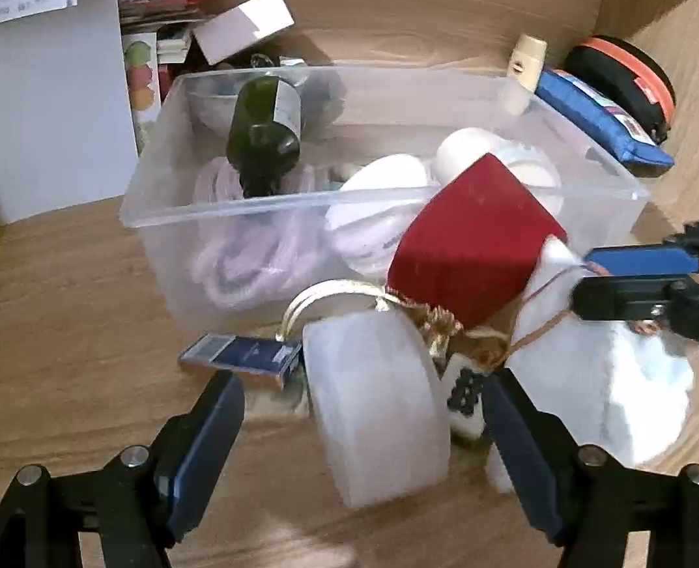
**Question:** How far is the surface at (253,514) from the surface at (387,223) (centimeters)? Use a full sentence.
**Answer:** The distance from the surface at (253,514) to the surface at (387,223) is 12.3 cm.

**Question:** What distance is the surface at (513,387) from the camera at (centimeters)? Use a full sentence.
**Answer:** The surface at (513,387) lies at roughly 10.0 cm from the camera.

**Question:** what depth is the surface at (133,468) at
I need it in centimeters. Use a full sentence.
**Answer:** The surface at (133,468) lies at roughly 7.1 cm from the camera.

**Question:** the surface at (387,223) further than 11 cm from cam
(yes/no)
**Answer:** Yes

